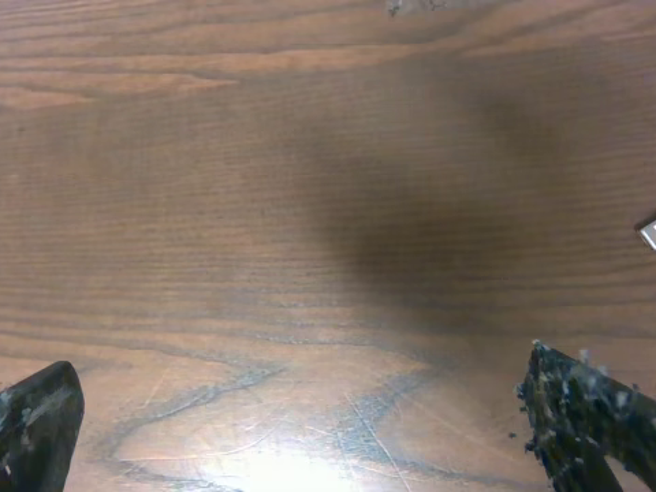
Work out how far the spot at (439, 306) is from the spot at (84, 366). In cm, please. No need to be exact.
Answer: 20 cm
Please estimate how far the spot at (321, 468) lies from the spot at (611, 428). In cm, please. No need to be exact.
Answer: 17 cm
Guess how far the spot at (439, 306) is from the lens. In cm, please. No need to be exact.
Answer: 23 cm
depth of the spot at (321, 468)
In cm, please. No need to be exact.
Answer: 22 cm
